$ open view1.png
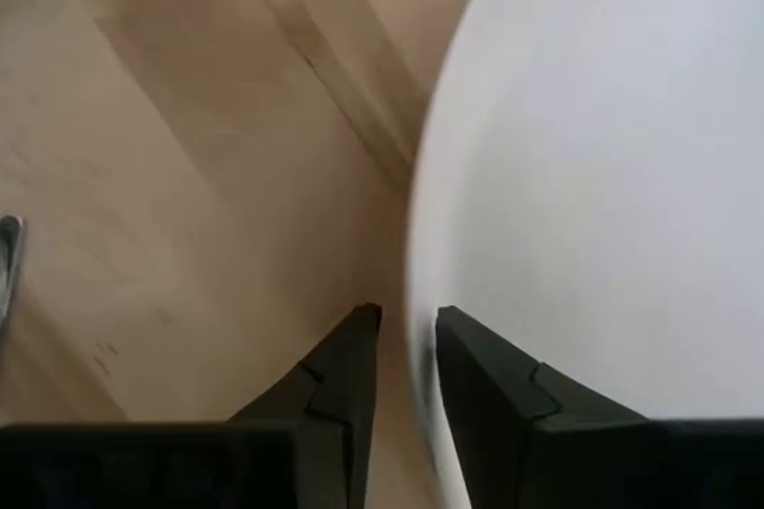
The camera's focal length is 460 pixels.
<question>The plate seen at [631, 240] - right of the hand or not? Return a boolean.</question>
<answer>True</answer>
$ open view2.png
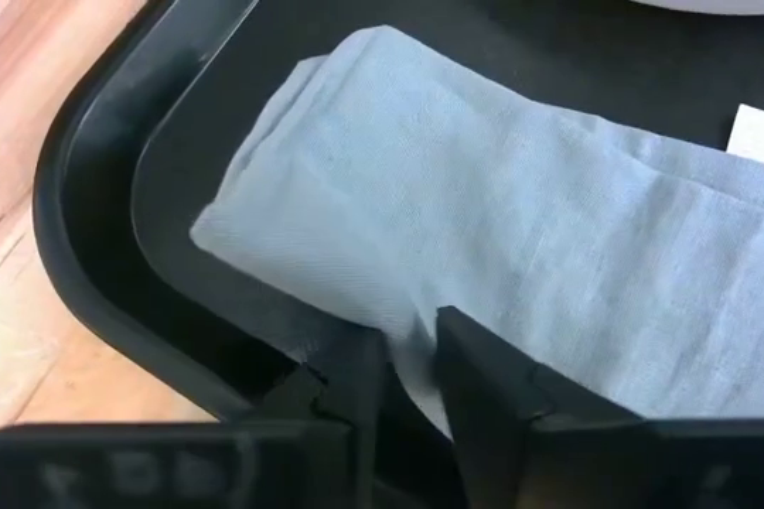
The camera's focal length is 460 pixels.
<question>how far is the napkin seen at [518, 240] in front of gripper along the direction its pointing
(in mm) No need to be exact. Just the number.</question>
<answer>40</answer>
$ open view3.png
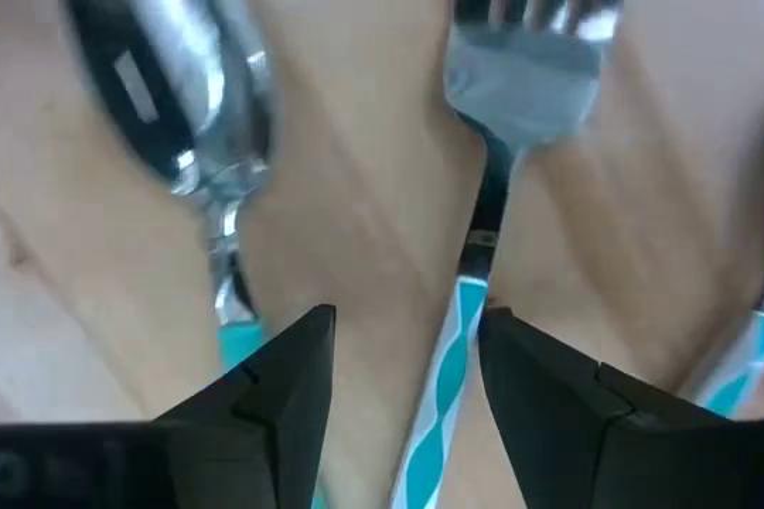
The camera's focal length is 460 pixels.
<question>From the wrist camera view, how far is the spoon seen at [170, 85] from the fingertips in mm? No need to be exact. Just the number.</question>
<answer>74</answer>
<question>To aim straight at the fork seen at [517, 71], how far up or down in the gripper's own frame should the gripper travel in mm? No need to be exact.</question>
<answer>58 up</answer>
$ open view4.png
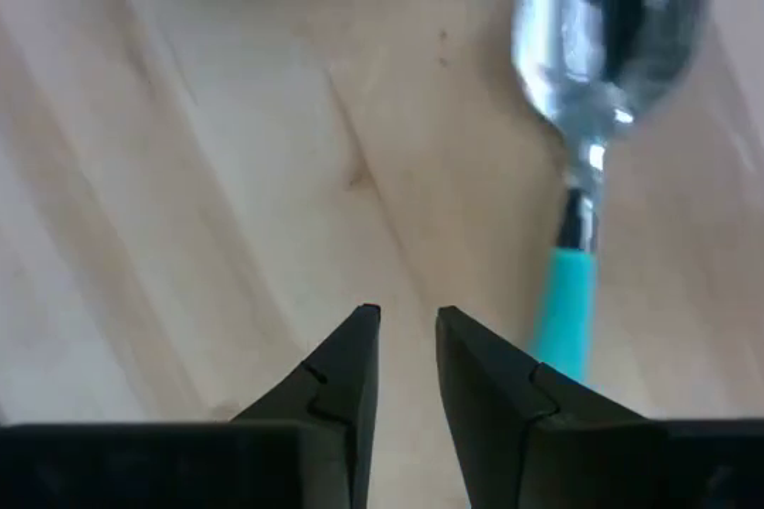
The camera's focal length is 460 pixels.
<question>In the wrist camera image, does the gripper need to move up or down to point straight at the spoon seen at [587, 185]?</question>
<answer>up</answer>
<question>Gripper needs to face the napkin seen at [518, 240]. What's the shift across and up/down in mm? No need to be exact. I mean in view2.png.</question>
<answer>35 right and 9 up</answer>
